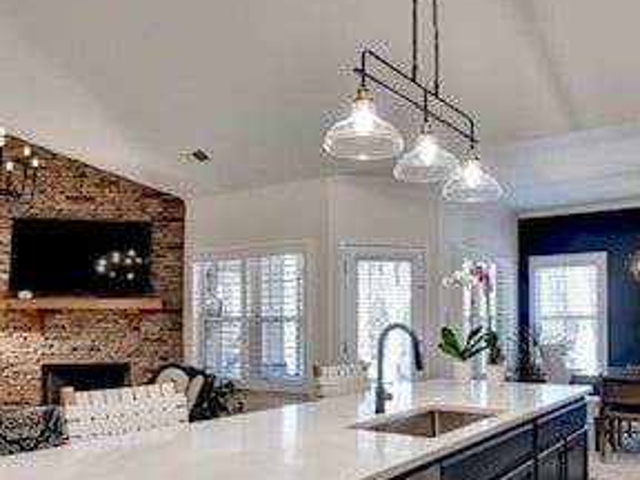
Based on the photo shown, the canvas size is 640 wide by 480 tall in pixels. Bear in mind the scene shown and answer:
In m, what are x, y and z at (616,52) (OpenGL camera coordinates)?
(1.79, 1.12, -3.54)

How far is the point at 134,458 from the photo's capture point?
1.94 meters

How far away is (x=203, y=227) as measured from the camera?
718cm

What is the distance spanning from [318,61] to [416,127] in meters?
0.90

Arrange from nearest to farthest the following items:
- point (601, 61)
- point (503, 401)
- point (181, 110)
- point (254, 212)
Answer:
point (503, 401)
point (601, 61)
point (181, 110)
point (254, 212)

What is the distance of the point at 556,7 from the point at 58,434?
10.6 ft

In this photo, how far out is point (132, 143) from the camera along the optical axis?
251 inches

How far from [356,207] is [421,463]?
423 cm

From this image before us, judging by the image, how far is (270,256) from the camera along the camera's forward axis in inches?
251

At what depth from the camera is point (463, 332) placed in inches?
247

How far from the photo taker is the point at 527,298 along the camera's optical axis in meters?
7.54

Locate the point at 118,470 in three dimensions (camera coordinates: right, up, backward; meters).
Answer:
(-0.56, -0.67, -1.80)

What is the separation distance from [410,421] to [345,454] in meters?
0.97

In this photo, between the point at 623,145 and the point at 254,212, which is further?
the point at 254,212

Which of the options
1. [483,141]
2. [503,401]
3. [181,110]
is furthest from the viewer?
[181,110]

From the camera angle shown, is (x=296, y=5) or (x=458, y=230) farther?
(x=458, y=230)

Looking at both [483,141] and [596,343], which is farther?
[596,343]

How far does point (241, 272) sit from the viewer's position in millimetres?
6658

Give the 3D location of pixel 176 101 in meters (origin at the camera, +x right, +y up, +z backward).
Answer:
(-1.12, 1.11, -5.51)

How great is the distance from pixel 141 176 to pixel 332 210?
7.82 feet

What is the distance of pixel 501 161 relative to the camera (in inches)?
210

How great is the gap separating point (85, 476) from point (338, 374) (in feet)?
6.45

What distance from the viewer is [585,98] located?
398 centimetres
